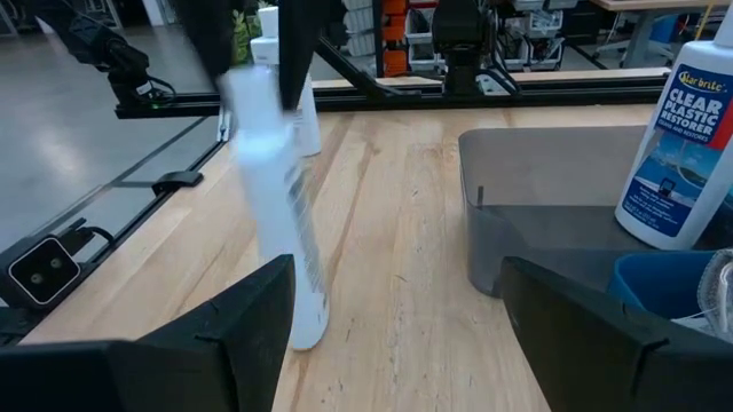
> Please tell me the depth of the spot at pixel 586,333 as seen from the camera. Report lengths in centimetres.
7.3 centimetres.
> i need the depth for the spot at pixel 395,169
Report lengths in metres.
0.455 metres.
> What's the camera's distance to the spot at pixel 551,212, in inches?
14.1 inches.
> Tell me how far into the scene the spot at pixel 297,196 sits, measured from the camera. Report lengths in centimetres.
20.3 centimetres.
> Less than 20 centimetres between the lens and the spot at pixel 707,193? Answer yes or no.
No.
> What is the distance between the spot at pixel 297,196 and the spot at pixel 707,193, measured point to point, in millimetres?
286 millimetres.
